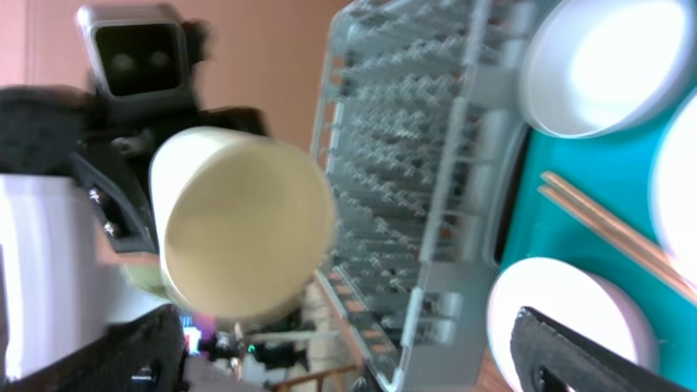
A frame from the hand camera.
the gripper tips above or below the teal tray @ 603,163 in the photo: Below
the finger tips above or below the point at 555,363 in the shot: Above
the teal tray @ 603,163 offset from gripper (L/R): Right: 21 centimetres
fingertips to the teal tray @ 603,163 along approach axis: 20 centimetres
